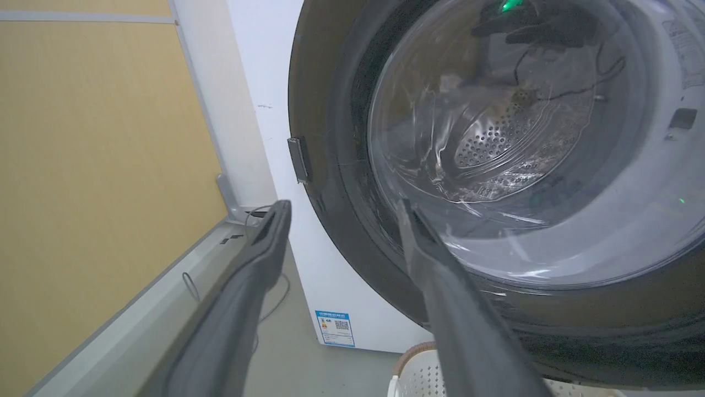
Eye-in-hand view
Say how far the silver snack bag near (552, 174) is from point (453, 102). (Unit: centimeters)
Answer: silver snack bag not visible
Where in the image do you see the yellow wall, and how far from the camera (in centimeters)?
Answer: (82, 166), 60.5 cm
